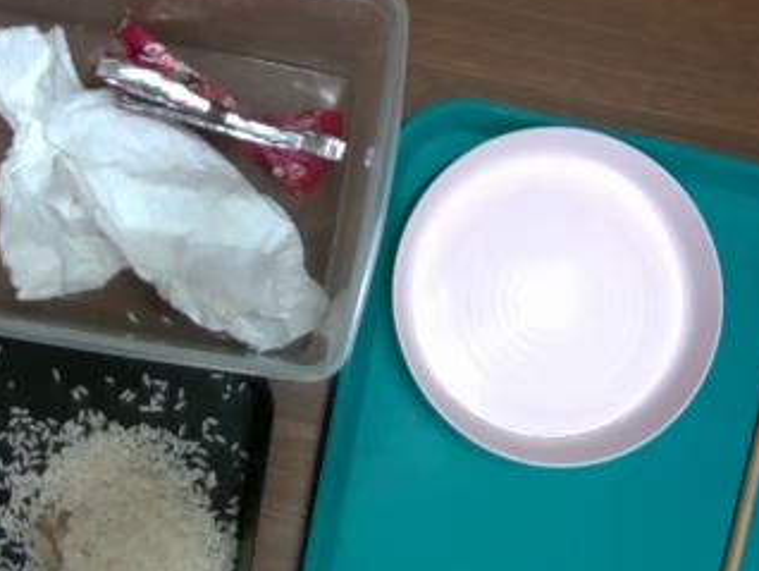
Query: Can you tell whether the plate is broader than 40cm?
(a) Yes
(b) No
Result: (b) No
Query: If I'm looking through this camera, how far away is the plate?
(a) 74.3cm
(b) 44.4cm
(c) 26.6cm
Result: (b) 44.4cm
